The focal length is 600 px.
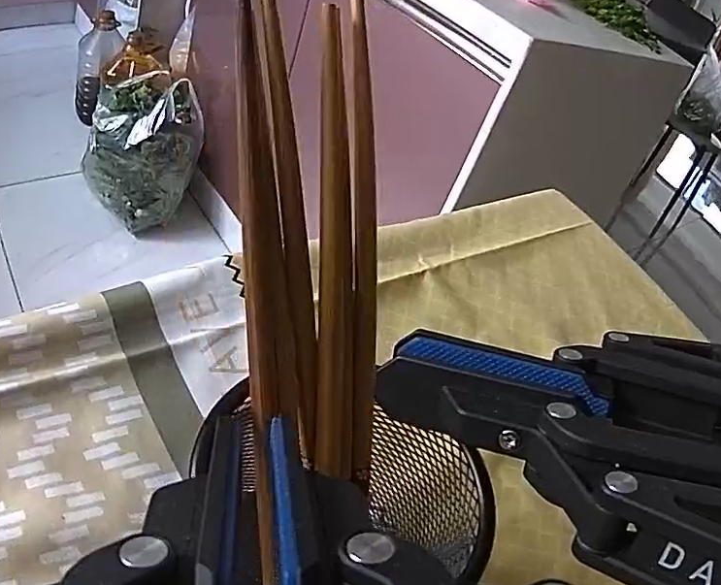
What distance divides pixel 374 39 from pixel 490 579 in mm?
772

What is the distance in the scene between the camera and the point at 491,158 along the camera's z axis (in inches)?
30.24

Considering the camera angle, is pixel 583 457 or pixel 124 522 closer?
pixel 583 457

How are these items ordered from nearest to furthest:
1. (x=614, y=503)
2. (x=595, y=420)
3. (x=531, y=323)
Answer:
1. (x=614, y=503)
2. (x=595, y=420)
3. (x=531, y=323)

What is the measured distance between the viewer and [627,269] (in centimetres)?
49.0

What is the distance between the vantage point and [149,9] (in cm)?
151.9

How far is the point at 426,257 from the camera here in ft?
1.315

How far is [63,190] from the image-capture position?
1376mm

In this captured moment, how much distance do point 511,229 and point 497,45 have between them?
1.063ft

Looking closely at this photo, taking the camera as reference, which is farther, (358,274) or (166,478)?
(166,478)

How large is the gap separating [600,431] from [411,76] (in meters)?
0.752

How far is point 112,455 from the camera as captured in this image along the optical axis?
0.236 meters

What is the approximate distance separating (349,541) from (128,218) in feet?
4.428

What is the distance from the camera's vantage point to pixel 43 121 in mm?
1544

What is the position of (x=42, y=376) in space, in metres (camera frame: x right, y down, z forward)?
(-0.144, 0.040, 0.244)

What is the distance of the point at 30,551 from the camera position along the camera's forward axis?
0.631 feet

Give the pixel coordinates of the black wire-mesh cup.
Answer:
[440, 480]

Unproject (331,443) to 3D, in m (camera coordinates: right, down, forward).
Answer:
(-0.008, 0.045, 0.175)
